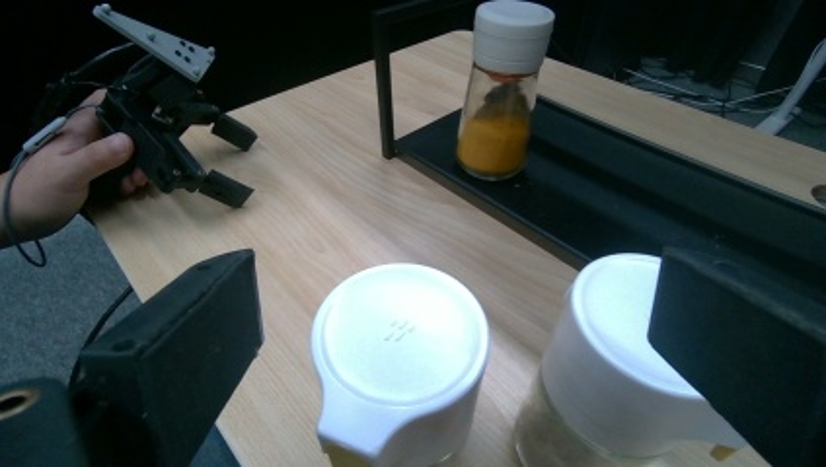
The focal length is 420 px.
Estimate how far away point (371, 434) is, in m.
0.116
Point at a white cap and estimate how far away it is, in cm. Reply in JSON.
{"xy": [515, 24], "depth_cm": 28.9}
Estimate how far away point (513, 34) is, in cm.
29.3
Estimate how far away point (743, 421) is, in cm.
7.0
